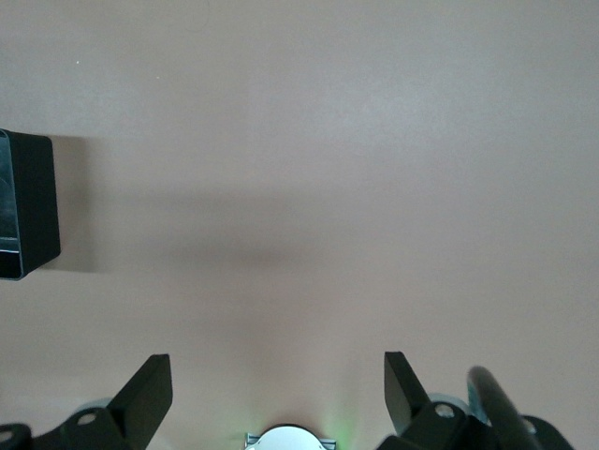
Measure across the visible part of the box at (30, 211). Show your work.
Physical size ≈ 22.7 cm
Endpoints: (30, 134), (30, 272)
Size in the image = 272 - 134 = 138 px
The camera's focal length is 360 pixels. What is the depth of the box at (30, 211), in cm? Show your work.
Depth = focal length × physical size / size in the image = 360 × 22.7 / 138 = 59.2 cm
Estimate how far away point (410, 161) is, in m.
0.61
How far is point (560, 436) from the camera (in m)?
0.09
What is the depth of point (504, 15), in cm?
55.8
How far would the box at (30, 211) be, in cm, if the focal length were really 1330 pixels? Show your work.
Depth = focal length × physical size / size in the image = 1330 × 22.7 / 138 = 218.8 cm
